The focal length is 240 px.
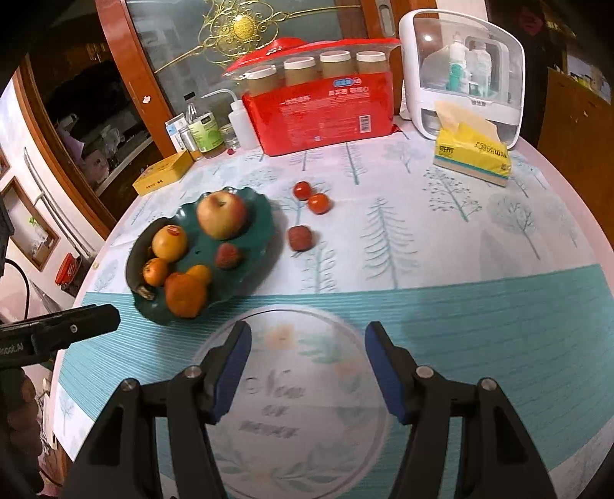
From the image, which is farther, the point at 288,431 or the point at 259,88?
the point at 259,88

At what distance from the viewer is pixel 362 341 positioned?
197mm

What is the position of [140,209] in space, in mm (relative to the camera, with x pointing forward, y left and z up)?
(494, 443, 145)

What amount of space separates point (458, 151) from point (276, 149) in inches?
13.40

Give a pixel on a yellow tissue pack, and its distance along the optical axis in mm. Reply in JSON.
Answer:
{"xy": [472, 154], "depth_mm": 267}

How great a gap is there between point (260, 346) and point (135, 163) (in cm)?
165.6

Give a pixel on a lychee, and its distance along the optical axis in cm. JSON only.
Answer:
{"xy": [300, 238], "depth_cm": 25.7}

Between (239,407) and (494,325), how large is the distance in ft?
0.829

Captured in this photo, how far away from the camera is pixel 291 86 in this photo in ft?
1.034

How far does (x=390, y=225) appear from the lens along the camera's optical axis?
10.60 inches

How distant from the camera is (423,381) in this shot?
0.068 metres

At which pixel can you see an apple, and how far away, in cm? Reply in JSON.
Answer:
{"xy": [221, 215], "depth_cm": 27.5}

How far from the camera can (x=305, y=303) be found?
0.233 metres

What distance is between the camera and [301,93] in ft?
1.078

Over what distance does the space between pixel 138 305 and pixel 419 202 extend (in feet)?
1.319

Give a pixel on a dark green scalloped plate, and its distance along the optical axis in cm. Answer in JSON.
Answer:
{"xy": [265, 230], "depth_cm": 28.2}

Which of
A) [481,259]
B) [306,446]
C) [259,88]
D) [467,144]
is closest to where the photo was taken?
[306,446]

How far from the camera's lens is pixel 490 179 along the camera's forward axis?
274 millimetres

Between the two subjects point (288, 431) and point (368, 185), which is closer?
point (288, 431)

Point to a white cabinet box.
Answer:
[461, 73]

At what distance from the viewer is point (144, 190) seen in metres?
0.538

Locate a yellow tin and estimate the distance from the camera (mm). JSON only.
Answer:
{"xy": [163, 173], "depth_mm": 500}

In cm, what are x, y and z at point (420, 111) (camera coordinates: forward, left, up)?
(33.9, -21.3, 29.2)
